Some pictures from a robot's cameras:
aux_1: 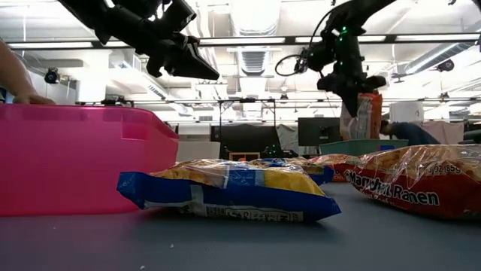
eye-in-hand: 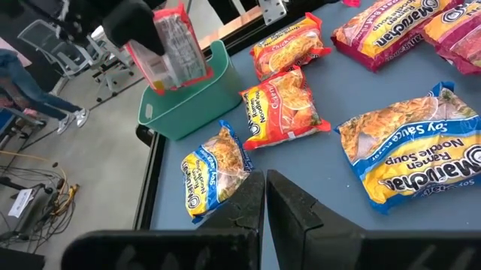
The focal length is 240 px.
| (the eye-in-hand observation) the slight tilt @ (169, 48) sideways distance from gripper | 128 mm left. |
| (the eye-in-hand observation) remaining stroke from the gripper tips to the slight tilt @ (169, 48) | 313 mm. |
